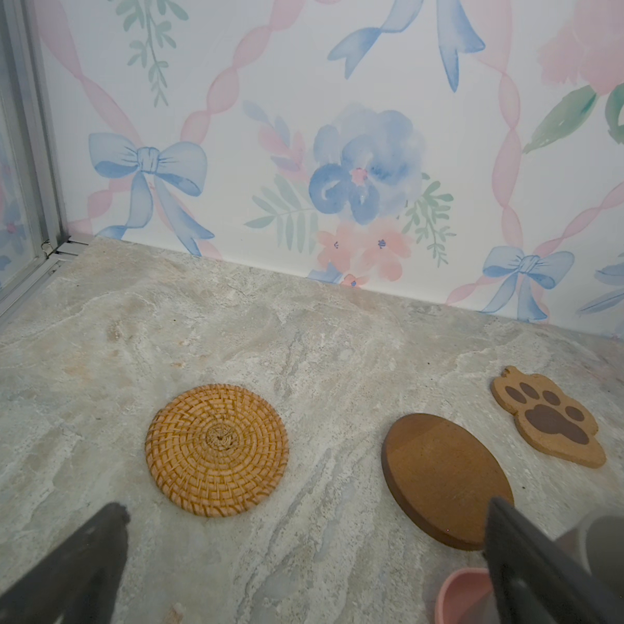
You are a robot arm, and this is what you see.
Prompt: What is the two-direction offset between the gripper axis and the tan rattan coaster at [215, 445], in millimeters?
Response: left by 62 mm, down by 113 mm

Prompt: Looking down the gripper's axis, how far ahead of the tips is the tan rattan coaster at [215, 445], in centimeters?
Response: 14 cm

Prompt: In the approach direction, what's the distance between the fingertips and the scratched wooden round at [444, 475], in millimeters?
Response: 141 mm

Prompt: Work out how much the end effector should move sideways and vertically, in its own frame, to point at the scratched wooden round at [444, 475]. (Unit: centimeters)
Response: right by 12 cm, down by 15 cm

